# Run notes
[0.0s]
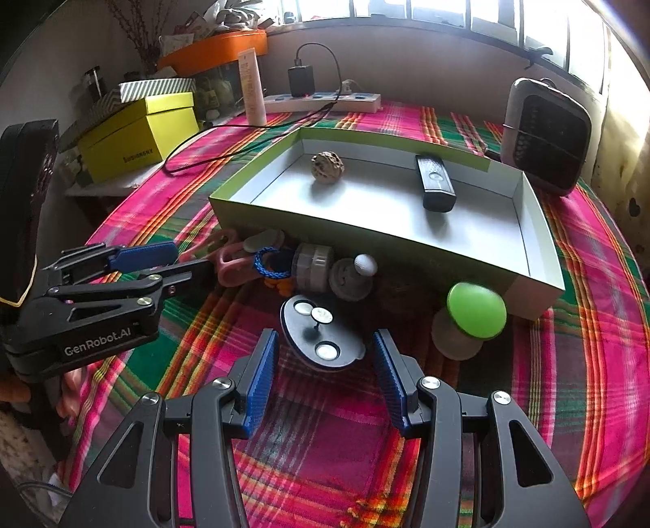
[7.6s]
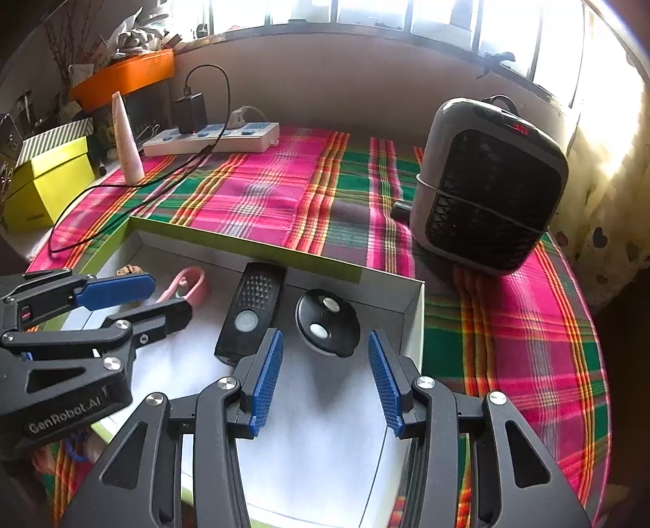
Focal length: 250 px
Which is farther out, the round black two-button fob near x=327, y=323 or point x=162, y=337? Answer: the round black two-button fob near x=327, y=323
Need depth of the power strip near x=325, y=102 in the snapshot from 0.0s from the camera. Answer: 38.3 cm
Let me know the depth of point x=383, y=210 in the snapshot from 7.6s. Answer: 24.3 cm
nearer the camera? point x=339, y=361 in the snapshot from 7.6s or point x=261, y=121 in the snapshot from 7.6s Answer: point x=339, y=361 in the snapshot from 7.6s
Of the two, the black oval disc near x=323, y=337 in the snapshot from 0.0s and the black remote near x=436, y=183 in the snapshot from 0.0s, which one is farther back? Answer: the black remote
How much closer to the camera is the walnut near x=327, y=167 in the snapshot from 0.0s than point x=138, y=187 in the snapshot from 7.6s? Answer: 6.5 cm
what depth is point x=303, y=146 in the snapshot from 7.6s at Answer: 34.2 cm
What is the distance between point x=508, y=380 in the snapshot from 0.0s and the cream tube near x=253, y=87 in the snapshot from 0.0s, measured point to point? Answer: 46.8 cm
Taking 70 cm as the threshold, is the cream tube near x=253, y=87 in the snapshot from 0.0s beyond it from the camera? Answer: no
